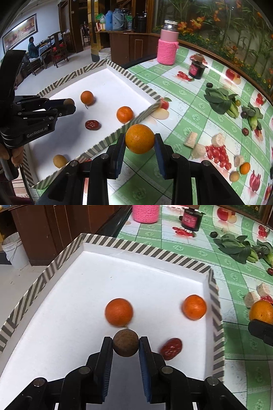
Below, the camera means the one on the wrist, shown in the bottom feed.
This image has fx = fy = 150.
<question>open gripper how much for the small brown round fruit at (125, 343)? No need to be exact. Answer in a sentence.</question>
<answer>The width of the small brown round fruit at (125, 343) is 2 centimeters.</answer>
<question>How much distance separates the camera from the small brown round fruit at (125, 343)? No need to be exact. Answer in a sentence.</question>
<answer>In this image, the depth of the small brown round fruit at (125, 343) is roughly 11 centimeters.</answer>
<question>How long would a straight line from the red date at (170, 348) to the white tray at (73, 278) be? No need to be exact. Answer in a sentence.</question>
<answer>Measured point to point, the red date at (170, 348) and the white tray at (73, 278) are 16 centimeters apart.</answer>
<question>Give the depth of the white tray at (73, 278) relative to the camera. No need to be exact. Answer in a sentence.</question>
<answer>From the lens, the white tray at (73, 278) is about 21 centimeters away.</answer>
